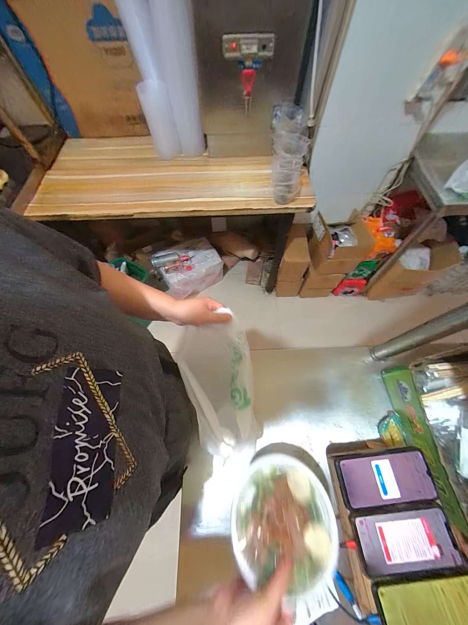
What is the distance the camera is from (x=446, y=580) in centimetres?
32.3

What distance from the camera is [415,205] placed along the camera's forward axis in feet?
4.026

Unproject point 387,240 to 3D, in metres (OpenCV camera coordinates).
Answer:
(0.811, -0.379, 1.131)

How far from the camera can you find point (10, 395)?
15.6cm

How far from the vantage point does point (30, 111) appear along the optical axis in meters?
0.930

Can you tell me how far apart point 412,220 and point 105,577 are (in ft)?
5.930

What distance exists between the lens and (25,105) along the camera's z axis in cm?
91.0

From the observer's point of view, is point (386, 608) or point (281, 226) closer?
point (386, 608)

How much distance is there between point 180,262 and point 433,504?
1.338 meters

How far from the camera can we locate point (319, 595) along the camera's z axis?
1.241 feet

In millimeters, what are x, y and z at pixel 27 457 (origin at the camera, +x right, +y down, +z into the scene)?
(-145, 102, 151)

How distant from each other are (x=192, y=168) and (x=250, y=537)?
119.3 centimetres

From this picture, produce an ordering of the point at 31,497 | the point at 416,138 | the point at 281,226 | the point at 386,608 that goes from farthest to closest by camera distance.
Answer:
1. the point at 281,226
2. the point at 416,138
3. the point at 386,608
4. the point at 31,497

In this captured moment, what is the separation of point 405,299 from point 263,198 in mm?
1290

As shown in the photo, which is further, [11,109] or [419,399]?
[11,109]

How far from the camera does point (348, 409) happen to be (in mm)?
524

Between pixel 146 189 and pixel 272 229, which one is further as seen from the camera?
pixel 272 229

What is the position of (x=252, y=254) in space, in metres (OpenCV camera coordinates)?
(0.131, -0.401, 1.486)

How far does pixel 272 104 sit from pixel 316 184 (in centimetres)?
37.6

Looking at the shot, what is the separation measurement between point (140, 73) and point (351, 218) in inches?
45.88

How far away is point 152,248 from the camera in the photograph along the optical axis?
144.4 cm

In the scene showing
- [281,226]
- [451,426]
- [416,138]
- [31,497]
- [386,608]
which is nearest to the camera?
[31,497]

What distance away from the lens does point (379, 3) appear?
0.628m
